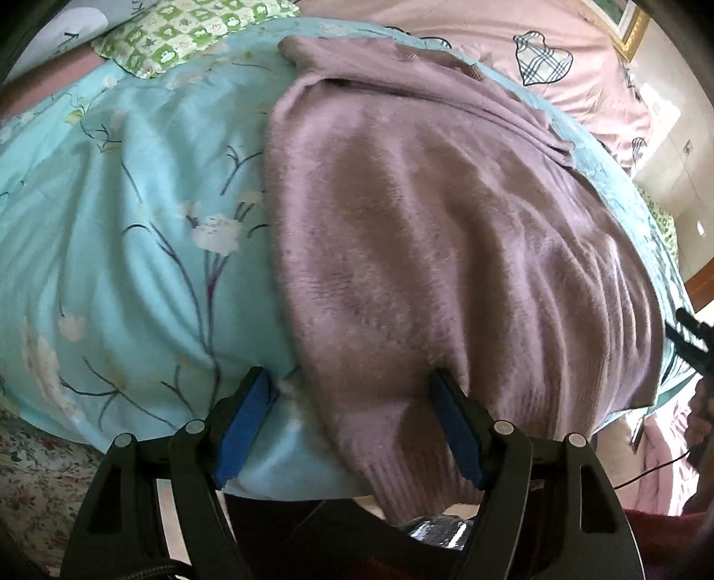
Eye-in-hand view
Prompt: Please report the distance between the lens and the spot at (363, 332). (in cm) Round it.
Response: 11 centimetres

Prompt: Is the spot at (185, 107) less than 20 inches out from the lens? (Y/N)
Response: Y

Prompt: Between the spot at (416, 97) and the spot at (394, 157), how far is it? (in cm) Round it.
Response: 16 centimetres

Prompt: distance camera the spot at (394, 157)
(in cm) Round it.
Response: 16 centimetres

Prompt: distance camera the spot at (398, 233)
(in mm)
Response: 126 millimetres

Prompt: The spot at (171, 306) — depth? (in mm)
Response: 103 millimetres

